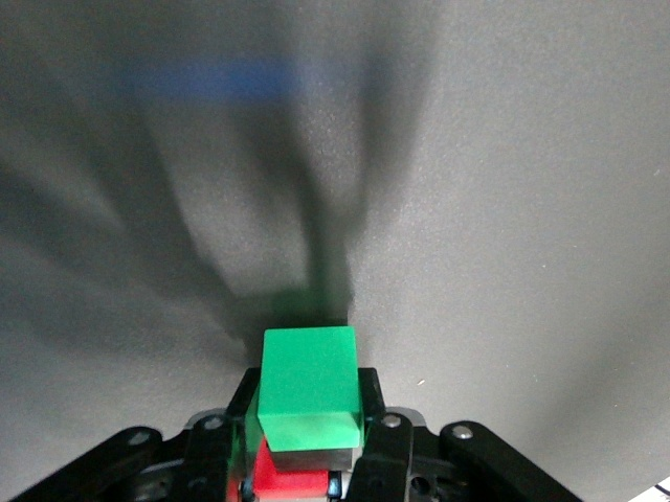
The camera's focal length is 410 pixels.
| measured depth of the red cube @ column 288, row 483 | 15.9 cm. |
| the spot at pixel column 94, row 392 vs the green cube @ column 309, row 383 nearer | The green cube @ column 309, row 383. |
| the black cube @ column 319, row 457 observed depth | 15.4 cm. |
| depth to the spot at pixel column 375, row 17 | 9.1 cm. |
| distance camera to the spot at pixel column 434, row 271 | 15.2 cm. |
| spatial distance the black cube @ column 319, row 457 to the spot at pixel column 434, row 271 | 8.3 cm. |
